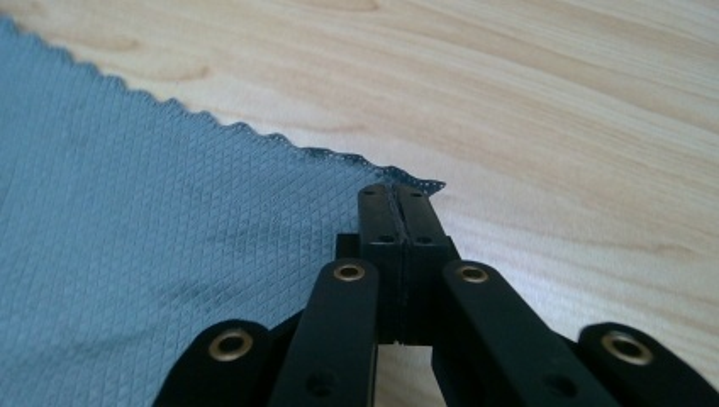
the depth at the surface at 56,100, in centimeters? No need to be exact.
12
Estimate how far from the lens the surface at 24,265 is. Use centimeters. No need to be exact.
9
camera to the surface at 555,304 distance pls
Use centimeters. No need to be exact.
11
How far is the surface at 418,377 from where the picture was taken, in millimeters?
100
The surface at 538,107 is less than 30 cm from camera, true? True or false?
true
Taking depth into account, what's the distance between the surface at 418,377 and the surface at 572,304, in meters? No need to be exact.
0.05
